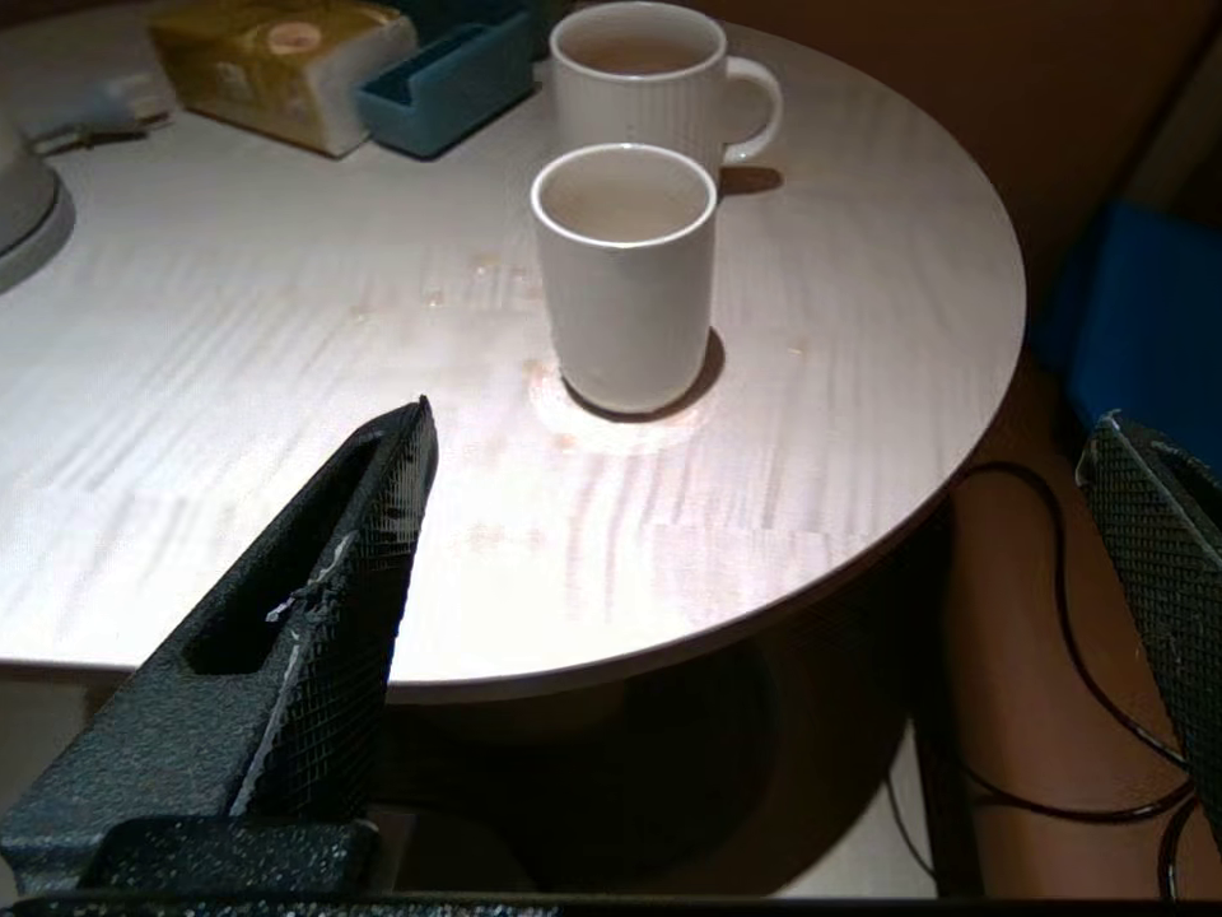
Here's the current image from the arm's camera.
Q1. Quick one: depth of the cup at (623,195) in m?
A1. 0.35 m

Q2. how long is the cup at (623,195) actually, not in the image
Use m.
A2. 0.11 m

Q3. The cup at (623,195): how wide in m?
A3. 0.07 m

